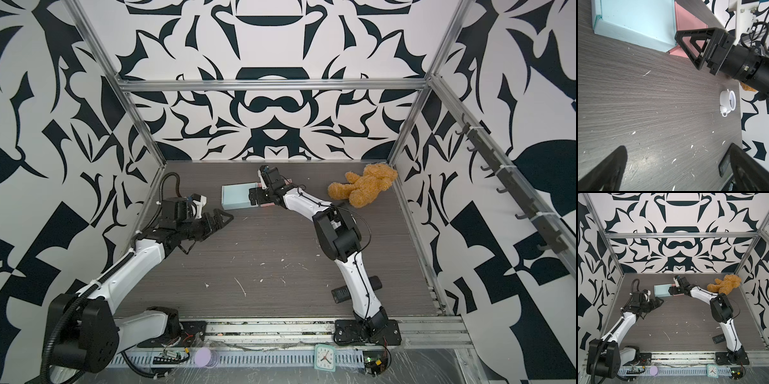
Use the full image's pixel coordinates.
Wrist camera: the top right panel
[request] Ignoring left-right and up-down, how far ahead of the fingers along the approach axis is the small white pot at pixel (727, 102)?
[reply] 12.9 inches
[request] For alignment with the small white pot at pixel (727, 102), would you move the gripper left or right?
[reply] Right
